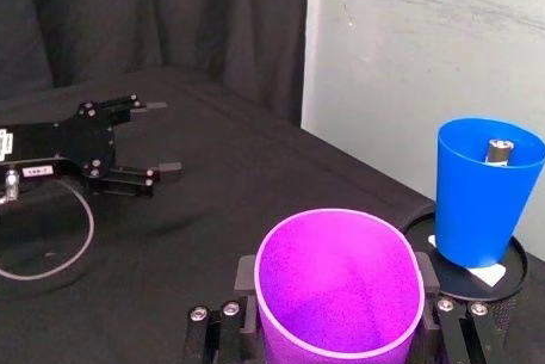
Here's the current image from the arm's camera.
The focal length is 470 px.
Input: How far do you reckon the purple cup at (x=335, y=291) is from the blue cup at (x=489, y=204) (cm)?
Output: Around 13.9 centimeters
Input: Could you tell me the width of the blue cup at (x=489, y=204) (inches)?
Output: Around 2.1 inches
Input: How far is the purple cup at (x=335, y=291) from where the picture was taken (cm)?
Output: Around 16.8 centimeters
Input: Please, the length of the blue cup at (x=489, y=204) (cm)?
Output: Around 9.6 centimeters
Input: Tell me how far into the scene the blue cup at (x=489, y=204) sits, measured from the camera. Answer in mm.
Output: Around 268 millimeters
